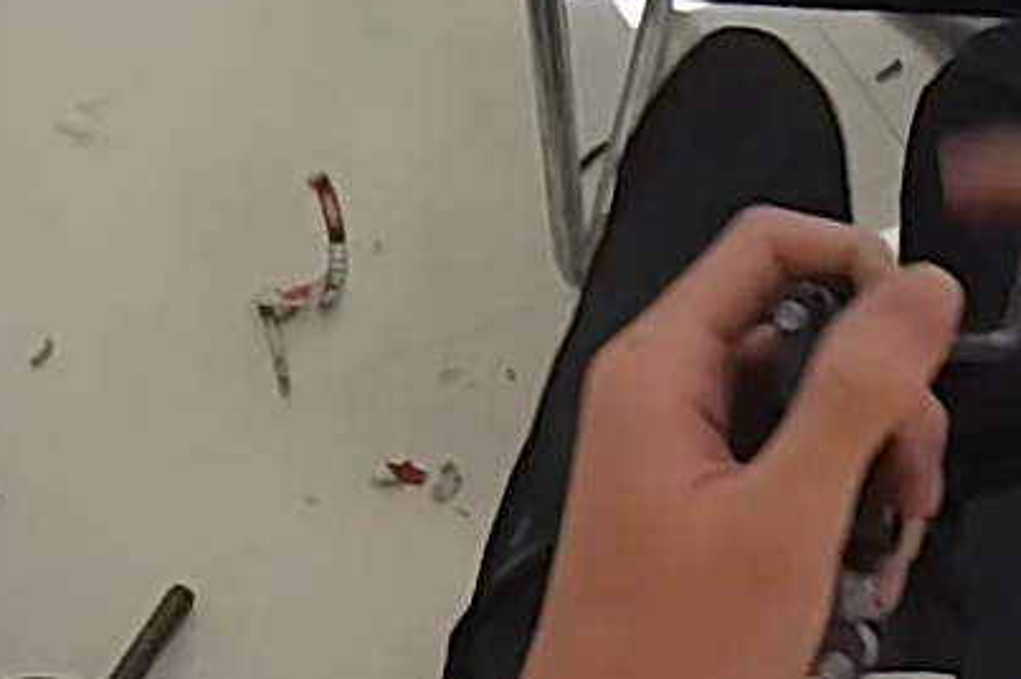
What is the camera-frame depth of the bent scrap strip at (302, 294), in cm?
133.6
